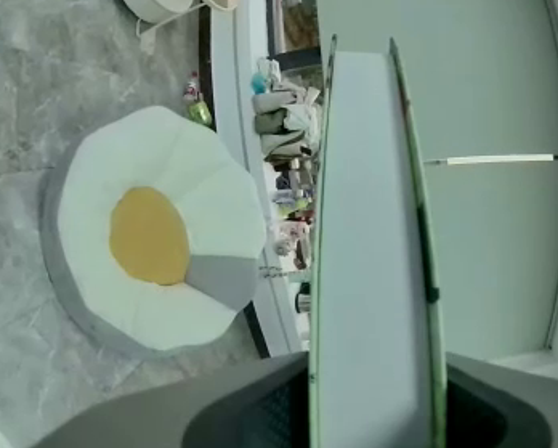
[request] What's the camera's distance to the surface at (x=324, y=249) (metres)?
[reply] 0.098 metres.
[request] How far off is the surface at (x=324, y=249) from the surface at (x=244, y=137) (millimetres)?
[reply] 1565 millimetres.
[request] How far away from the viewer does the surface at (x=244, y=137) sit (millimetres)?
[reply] 1544 millimetres.
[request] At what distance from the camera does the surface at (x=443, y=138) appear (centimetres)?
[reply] 124.7 centimetres.
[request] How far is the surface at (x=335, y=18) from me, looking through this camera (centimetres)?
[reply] 135.0 centimetres.
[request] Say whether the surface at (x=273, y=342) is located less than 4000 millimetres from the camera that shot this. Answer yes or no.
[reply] Yes.
